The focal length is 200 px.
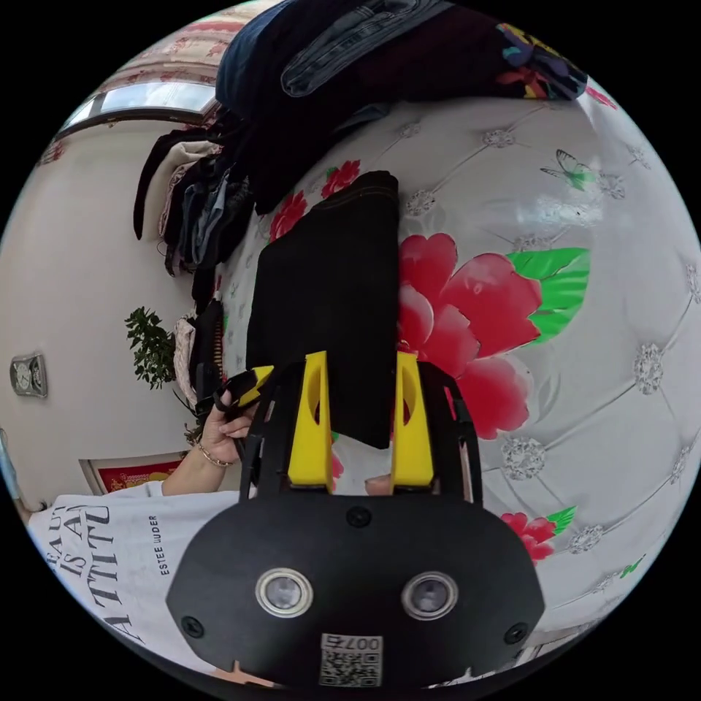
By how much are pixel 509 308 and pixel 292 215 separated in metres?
0.473

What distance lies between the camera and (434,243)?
185mm

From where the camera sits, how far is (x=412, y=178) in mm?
198

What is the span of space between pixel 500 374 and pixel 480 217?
0.152 m

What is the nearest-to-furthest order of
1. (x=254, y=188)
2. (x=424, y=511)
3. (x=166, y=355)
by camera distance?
(x=424, y=511), (x=254, y=188), (x=166, y=355)

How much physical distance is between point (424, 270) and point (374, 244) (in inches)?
2.42

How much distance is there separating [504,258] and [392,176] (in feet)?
0.580

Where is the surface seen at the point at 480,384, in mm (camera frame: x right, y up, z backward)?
(114, -25, -155)

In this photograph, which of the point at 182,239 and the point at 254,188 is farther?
the point at 182,239

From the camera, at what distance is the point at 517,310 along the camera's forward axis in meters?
0.134

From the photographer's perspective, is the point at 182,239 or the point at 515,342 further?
the point at 182,239

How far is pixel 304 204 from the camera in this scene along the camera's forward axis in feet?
1.217

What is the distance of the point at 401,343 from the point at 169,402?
6.726 ft

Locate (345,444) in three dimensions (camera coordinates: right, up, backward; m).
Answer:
(-0.004, -0.121, -0.266)

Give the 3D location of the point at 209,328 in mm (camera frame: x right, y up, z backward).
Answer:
(-558, 108, -715)

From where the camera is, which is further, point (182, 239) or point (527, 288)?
point (182, 239)

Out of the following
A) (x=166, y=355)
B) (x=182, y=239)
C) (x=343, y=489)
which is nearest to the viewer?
(x=343, y=489)

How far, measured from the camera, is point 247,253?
61.1cm

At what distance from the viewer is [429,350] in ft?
0.620

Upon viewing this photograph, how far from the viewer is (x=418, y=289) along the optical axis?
0.199m

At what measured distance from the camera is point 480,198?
0.479ft

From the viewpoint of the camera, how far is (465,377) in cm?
16.5

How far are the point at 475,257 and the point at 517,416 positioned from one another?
0.476ft
